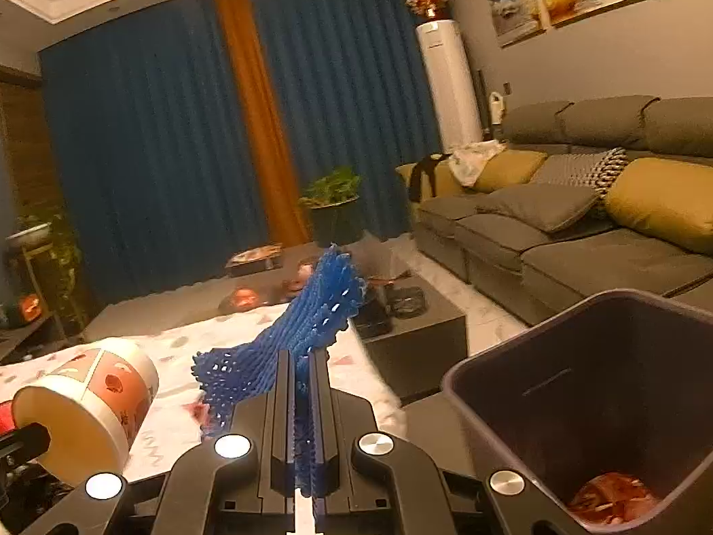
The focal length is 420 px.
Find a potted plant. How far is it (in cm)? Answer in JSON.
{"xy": [330, 198], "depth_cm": 149.9}
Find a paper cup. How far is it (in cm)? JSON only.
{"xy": [92, 404], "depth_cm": 20.3}
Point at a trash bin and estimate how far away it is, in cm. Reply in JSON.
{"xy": [582, 374], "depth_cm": 33.6}
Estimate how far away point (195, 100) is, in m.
3.089
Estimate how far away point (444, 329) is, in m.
1.011
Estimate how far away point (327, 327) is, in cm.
13.0
